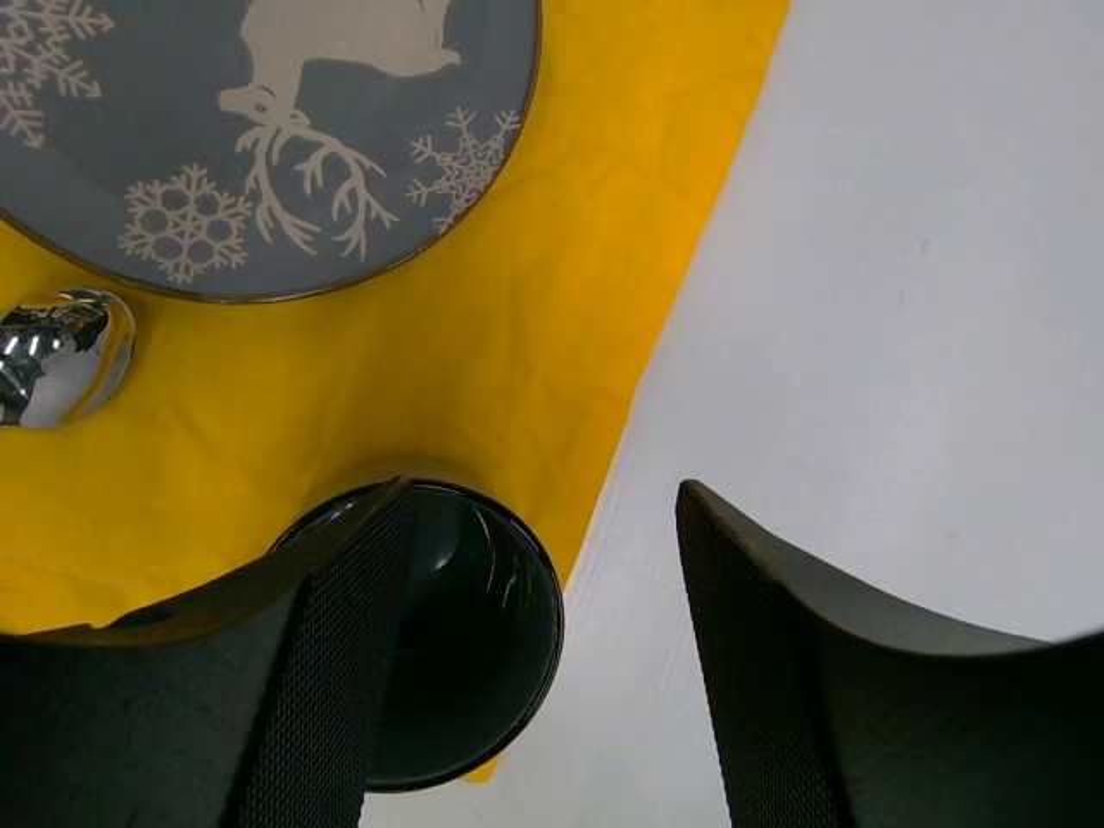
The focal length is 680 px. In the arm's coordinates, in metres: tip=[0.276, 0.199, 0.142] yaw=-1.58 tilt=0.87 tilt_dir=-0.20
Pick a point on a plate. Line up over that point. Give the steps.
Plate: pixel (216, 150)
Spot straight below the gripper: (479, 449)
Error right in the image ≈ -0.095 m
Error up in the image ≈ 0.109 m
Image right, in the arm's axes = (cos(yaw), sin(yaw)) = (cos(-1.58), sin(-1.58)) = (-0.009, -1.000)
Image up, in the arm's axes = (-sin(yaw), cos(yaw)) = (1.000, -0.009)
Move = error right × image right + error up × image up = -0.095 × (-0.009, -1.000) + 0.109 × (1.000, -0.009) = (0.110, 0.094) m
Goal = tip + move = (0.276, 0.199) + (0.110, 0.094) = (0.386, 0.293) m
Length of the move = √(0.110² + 0.094²) = 0.145 m
Lined up before the move (within 0.02 m)? 0.145 ≥ 0.02, so no
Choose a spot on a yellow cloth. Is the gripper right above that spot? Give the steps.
Yellow cloth: pixel (489, 357)
Spot straight below the gripper: (479, 449)
Error right in the image ≈ 0.004 m
Error up in the image ≈ 0.037 m
Image right, in the arm's axes = (cos(yaw), sin(yaw)) = (cos(-1.58), sin(-1.58)) = (-0.009, -1.000)
Image up, in the arm's axes = (-sin(yaw), cos(yaw)) = (1.000, -0.009)
Move = error right × image right + error up × image up = 0.004 × (-0.009, -1.000) + 0.037 × (1.000, -0.009) = (0.037, -0.004) m
Goal = tip + move = (0.276, 0.199) + (0.037, -0.004) = (0.313, 0.195) m
Length of the move = √(0.037² + (-0.004)²) = 0.037 m
Lined up (within 0.02 m)? 0.037 ≥ 0.02, so no
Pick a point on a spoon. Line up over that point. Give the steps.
Spoon: pixel (66, 340)
Spot straight below the gripper: (479, 449)
Error right in the image ≈ -0.136 m
Error up in the image ≈ 0.040 m
Image right, in the arm's axes = (cos(yaw), sin(yaw)) = (cos(-1.58), sin(-1.58)) = (-0.009, -1.000)
Image up, in the arm's axes = (-sin(yaw), cos(yaw)) = (1.000, -0.009)
Move = error right × image right + error up × image up = -0.136 × (-0.009, -1.000) + 0.040 × (1.000, -0.009) = (0.041, 0.136) m
Goal = tip + move = (0.276, 0.199) + (0.041, 0.136) = (0.317, 0.335) m
Length of the move = √(0.041² + 0.136²) = 0.142 m
Lined up before the move (within 0.02 m)? 0.142 ≥ 0.02, so no
